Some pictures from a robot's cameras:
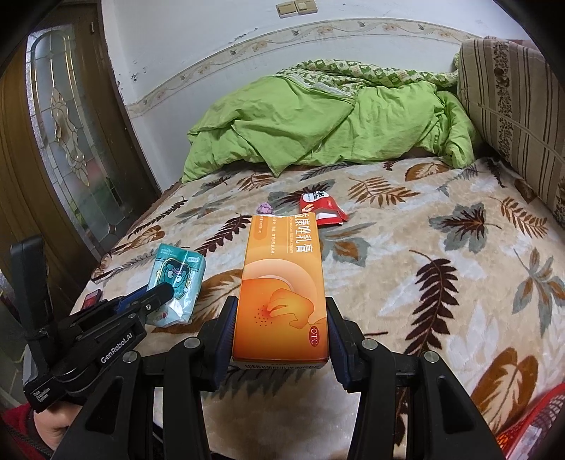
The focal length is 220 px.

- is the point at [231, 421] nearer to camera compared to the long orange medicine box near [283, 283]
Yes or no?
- No.
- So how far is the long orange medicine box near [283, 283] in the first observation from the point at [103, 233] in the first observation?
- About 108.3 centimeters.
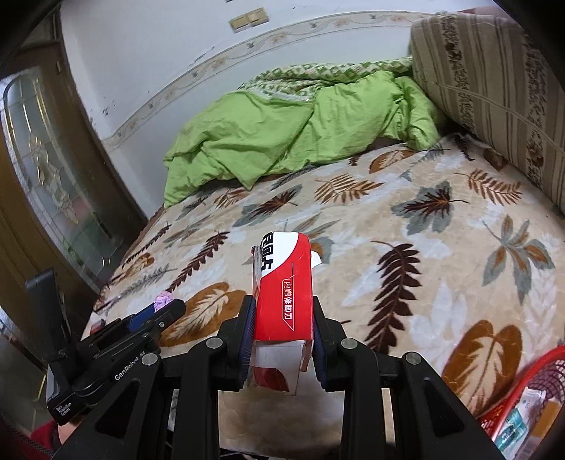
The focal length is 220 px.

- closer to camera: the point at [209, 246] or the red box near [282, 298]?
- The red box near [282, 298].
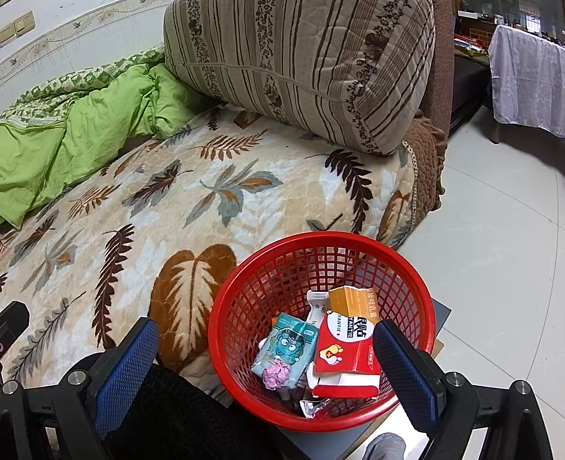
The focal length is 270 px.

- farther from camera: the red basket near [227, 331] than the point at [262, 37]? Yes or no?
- No.
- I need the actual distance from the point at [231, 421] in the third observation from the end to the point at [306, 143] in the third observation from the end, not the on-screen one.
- About 64.0 centimeters.
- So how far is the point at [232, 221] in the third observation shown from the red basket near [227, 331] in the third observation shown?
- About 15.8 centimeters.
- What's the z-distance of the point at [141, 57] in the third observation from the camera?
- About 71.6 centimeters.
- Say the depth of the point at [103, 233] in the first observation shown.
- About 78.9 centimeters.
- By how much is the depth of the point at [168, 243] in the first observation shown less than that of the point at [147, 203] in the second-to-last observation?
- 70.2 centimeters.
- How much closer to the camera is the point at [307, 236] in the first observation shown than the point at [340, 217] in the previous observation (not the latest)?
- 24.6 centimeters.
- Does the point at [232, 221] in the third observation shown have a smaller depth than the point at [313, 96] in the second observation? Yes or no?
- Yes.
